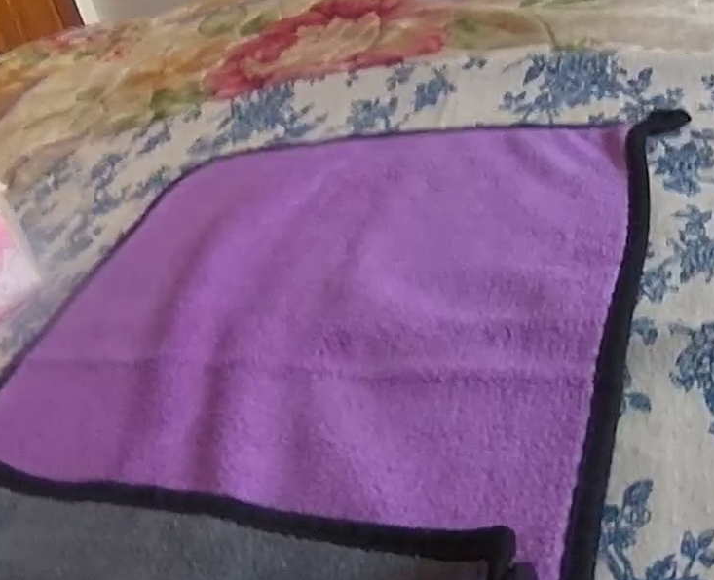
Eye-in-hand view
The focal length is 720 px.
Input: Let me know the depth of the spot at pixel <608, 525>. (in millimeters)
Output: 181 mm
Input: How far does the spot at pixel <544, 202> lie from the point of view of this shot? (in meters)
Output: 0.310 m
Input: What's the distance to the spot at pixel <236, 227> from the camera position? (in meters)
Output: 0.359 m
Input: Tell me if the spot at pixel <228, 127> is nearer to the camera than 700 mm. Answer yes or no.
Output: yes
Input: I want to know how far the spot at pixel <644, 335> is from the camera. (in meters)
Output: 0.228 m
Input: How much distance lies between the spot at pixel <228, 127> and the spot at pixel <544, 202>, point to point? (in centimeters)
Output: 28.3 cm
